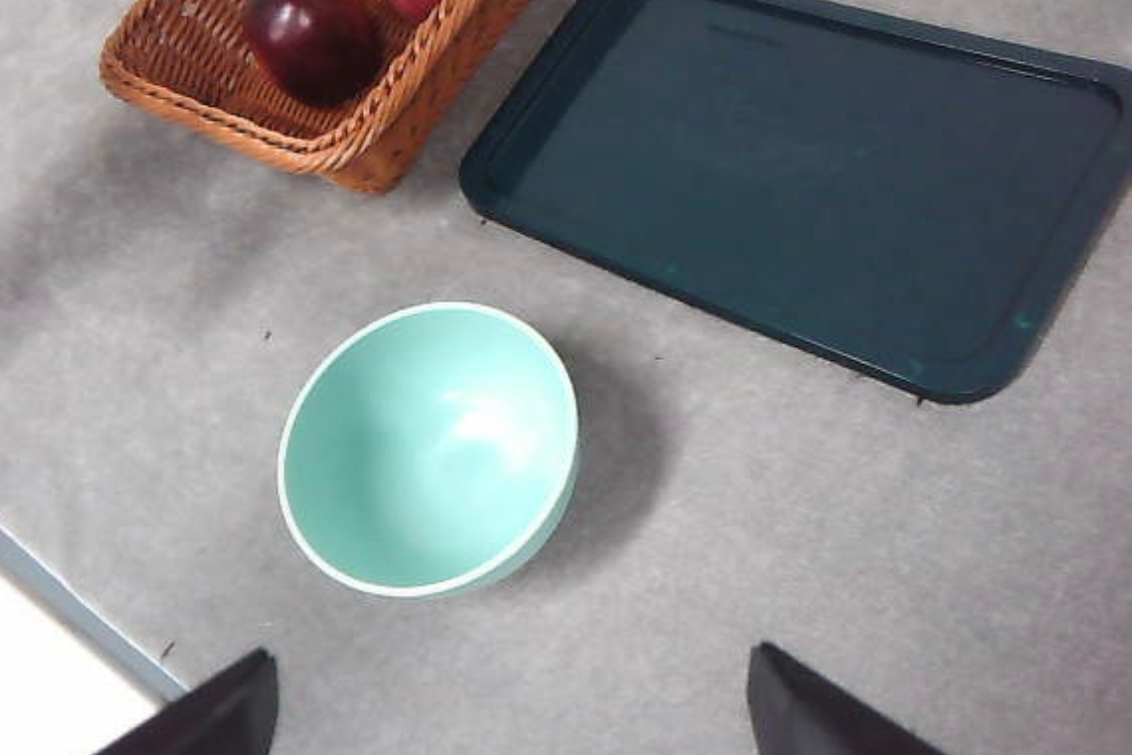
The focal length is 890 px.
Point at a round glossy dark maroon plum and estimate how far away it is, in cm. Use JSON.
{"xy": [312, 34], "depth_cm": 45.4}
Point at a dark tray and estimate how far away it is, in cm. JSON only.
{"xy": [878, 189], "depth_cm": 37.8}
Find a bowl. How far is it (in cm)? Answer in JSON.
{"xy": [427, 444], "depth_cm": 39.0}
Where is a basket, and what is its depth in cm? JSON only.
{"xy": [175, 56], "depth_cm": 50.0}
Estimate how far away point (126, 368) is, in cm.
47.1
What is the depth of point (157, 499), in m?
0.433
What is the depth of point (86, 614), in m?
0.421
